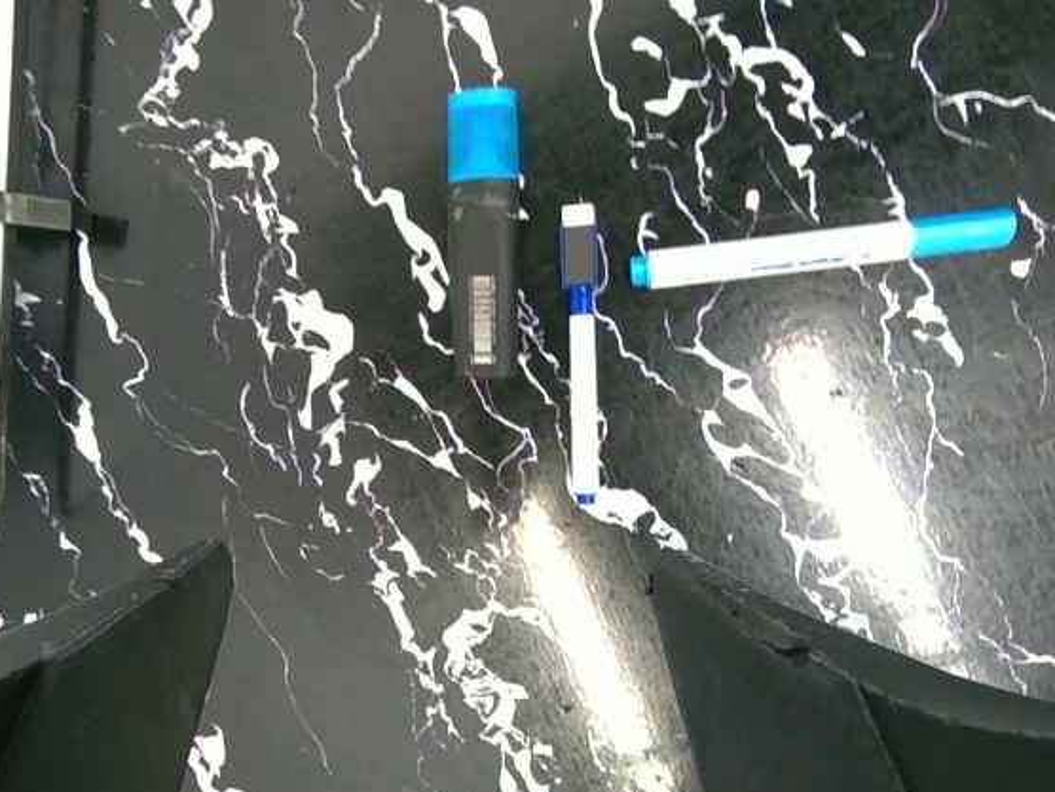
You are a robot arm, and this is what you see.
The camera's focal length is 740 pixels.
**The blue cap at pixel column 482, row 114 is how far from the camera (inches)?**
10.6 inches

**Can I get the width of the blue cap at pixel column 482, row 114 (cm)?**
2.6 centimeters

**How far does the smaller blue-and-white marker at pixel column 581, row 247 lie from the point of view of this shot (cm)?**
27.1 centimeters

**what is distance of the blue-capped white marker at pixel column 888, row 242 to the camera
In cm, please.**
24.9 centimeters

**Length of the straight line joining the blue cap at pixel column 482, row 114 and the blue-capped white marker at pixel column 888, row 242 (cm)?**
14.9 centimeters

